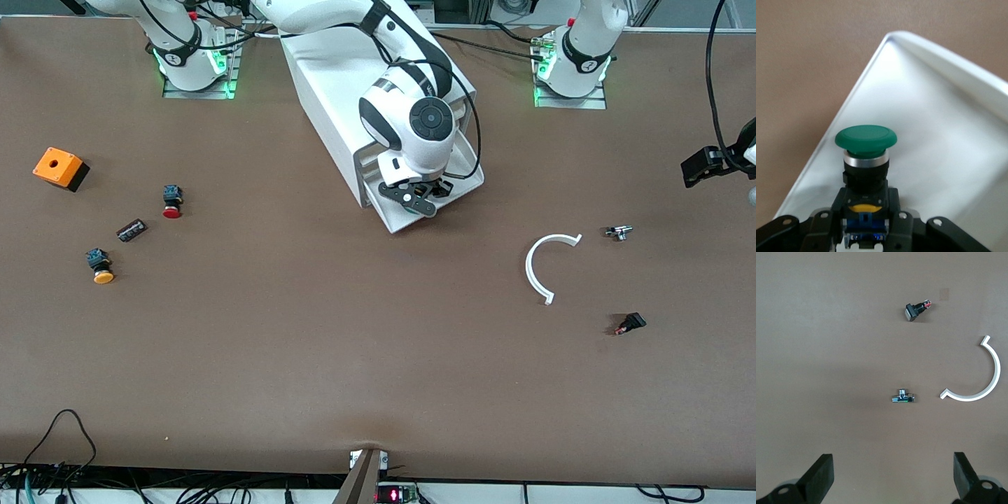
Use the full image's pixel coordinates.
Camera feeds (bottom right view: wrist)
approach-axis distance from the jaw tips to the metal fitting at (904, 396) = 38.6 centimetres
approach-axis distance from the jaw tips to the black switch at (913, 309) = 33.1 centimetres
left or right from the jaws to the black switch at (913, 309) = right
